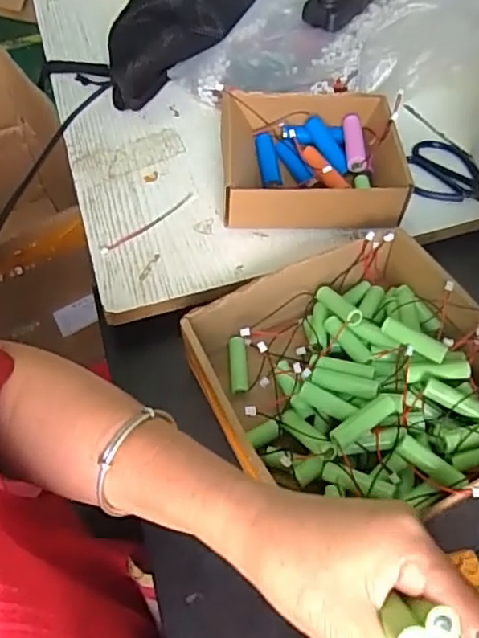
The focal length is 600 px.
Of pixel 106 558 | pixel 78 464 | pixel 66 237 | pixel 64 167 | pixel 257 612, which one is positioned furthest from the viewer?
pixel 64 167

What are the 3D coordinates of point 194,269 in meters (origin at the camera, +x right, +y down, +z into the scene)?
(-0.039, -0.046, 0.524)

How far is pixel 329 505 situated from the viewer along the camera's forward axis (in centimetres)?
28.5

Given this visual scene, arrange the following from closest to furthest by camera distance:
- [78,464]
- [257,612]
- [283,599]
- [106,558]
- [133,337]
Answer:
[283,599] → [78,464] → [257,612] → [106,558] → [133,337]

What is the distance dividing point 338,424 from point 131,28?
479 mm

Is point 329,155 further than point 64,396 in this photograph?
Yes

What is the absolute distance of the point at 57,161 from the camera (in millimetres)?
967

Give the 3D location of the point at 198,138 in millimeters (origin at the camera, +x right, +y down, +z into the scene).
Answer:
(-45, -197, 631)

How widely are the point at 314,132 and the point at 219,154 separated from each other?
0.100m

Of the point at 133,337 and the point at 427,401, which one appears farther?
the point at 133,337

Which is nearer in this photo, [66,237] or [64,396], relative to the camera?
[64,396]

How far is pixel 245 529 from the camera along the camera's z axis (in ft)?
0.921

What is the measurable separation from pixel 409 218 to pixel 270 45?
26.6 centimetres

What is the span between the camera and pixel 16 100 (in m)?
0.866

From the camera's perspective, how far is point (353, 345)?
47.4 centimetres

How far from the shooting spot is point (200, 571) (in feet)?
1.400

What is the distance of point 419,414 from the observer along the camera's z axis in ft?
1.442

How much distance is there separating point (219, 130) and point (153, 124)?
76 millimetres

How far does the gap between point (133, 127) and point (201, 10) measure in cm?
14.6

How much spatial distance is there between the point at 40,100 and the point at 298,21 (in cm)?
42.8

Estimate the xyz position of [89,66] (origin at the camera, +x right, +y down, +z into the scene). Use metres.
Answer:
(-0.183, -0.311, 0.705)

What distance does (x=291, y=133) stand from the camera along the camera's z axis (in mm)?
584

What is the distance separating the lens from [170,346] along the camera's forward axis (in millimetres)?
543
